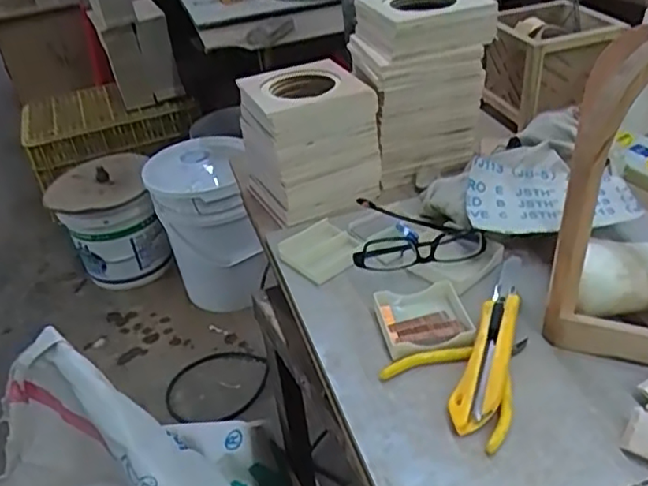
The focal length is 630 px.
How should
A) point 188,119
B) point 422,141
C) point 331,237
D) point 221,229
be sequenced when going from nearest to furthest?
point 331,237
point 422,141
point 221,229
point 188,119

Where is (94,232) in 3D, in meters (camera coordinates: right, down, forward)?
(-0.626, -0.029, 1.722)

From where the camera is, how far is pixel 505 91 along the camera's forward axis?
2.980ft

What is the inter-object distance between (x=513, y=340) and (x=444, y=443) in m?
0.113

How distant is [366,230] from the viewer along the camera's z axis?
0.691m

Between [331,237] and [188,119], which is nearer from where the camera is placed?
[331,237]

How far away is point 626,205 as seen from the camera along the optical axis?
62.9 centimetres

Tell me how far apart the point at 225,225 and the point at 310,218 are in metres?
0.828

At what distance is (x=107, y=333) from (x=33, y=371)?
91.9 cm

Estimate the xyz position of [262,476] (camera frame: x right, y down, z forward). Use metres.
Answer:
(-0.083, 0.311, 0.844)

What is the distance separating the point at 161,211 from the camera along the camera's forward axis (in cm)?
153.0

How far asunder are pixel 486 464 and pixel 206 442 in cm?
50.6

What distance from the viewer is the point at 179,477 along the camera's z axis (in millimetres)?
729

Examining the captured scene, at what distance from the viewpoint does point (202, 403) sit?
1.454m

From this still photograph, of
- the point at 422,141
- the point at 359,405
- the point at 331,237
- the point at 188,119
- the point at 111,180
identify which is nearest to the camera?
the point at 359,405

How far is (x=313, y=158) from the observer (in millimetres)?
715

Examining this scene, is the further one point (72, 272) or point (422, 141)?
point (72, 272)

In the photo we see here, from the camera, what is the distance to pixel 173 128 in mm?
2271

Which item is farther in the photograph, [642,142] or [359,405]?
[642,142]

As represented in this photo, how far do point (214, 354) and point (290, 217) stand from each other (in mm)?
924

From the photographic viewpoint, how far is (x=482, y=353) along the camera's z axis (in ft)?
1.687

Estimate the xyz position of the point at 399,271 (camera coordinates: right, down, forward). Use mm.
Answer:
(75, 28, 628)

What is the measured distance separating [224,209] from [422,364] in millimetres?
1050
